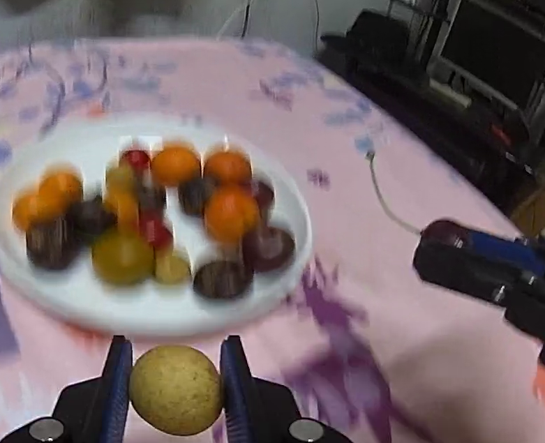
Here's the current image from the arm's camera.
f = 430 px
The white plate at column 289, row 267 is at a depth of 30.5 cm.
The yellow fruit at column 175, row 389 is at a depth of 9.7 cm.
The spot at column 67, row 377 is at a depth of 21.9 cm.
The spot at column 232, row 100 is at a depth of 56.0 cm.
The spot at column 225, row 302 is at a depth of 28.2 cm.
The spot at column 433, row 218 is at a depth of 46.0 cm.
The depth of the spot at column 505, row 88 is 129.7 cm.
